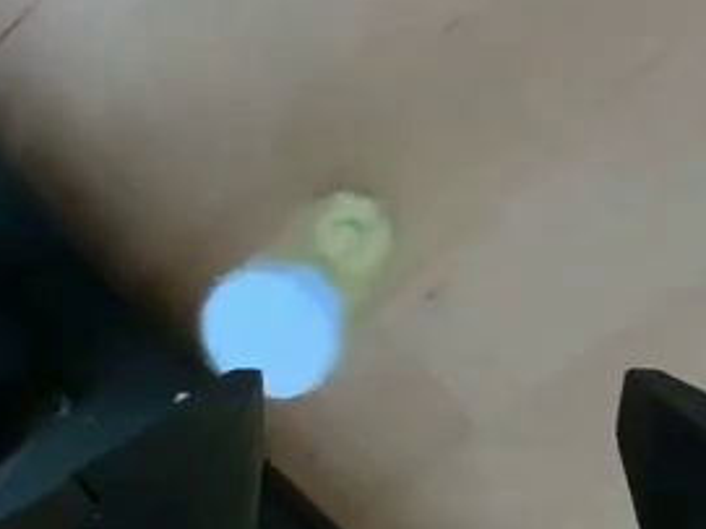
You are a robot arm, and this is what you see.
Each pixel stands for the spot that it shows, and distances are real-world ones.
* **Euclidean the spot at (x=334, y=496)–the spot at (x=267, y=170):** 10.2 cm
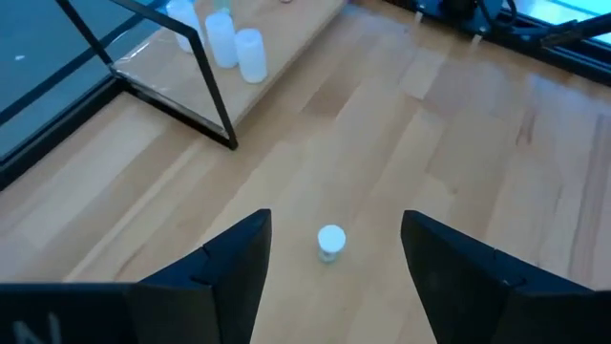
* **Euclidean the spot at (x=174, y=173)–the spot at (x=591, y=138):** 57.9 cm
